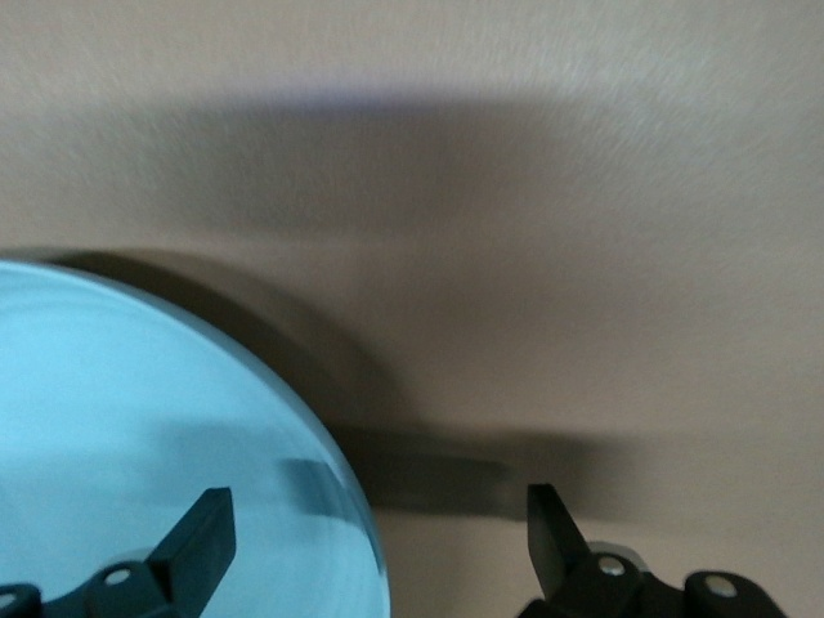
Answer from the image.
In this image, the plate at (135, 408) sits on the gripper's left.
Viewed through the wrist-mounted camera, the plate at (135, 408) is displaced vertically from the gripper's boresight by 28 millimetres up.
